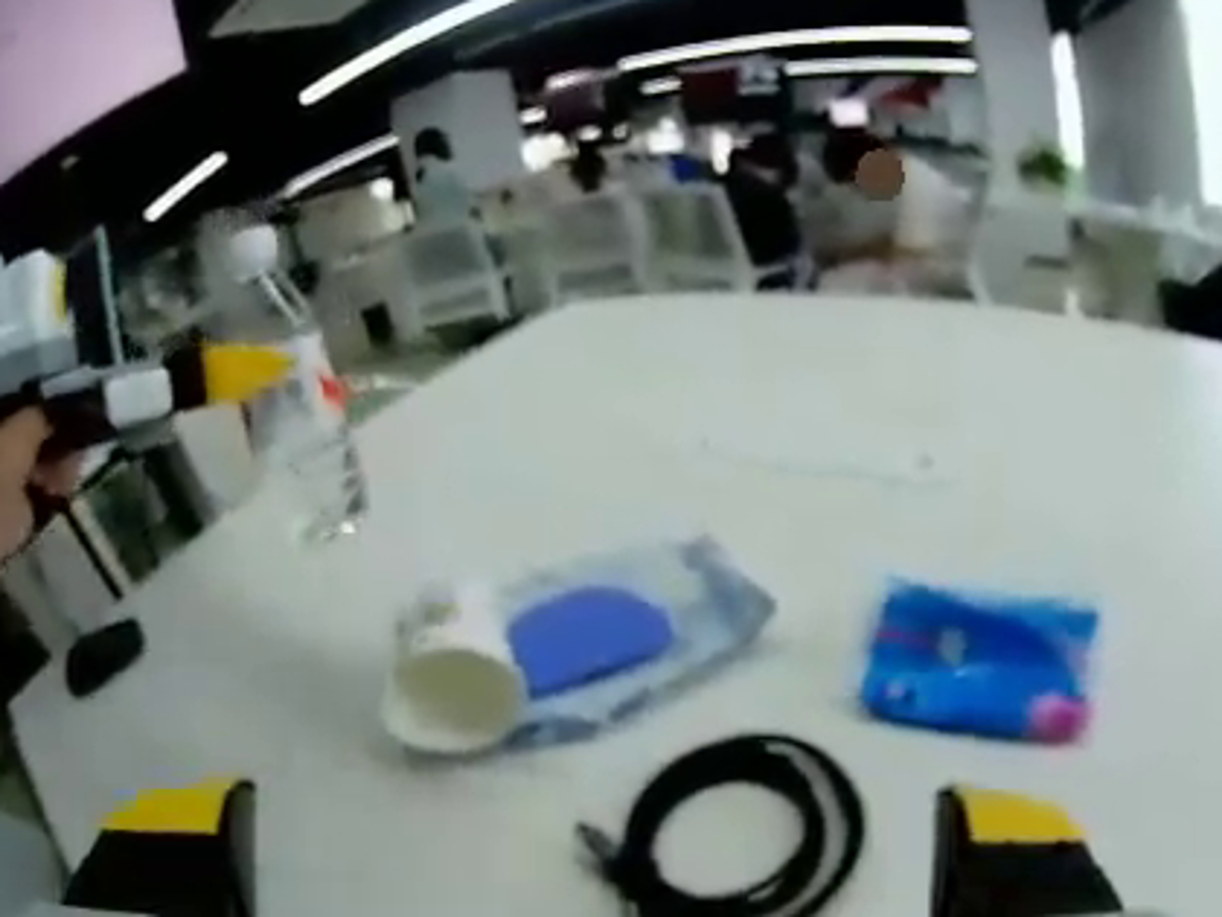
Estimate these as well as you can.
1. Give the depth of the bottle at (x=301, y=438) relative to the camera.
29.7 cm
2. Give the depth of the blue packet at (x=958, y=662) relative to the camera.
27.7 cm
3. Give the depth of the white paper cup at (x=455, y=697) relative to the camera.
29.4 cm
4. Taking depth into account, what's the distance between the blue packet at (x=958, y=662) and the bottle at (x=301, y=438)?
36.6 cm
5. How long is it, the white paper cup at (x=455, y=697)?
8.9 cm
